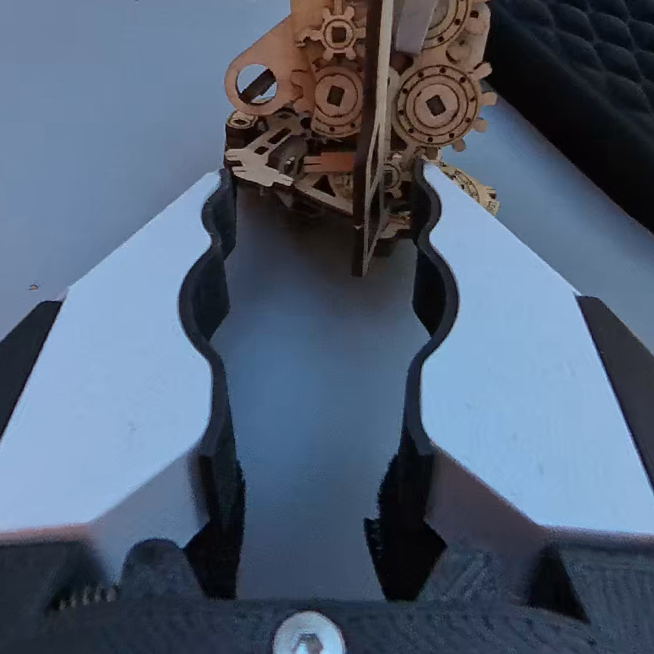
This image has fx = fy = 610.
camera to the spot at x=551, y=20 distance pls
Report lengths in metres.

Around 0.198 metres.

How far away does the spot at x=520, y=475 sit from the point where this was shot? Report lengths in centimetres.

7.1 centimetres.

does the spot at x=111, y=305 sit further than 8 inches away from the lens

nope

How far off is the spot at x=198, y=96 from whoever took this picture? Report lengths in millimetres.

The spot at x=198, y=96 sits about 187 millimetres away.

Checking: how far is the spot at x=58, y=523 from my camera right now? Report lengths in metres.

Depth: 0.068 metres.

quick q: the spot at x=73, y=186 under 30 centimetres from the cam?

yep

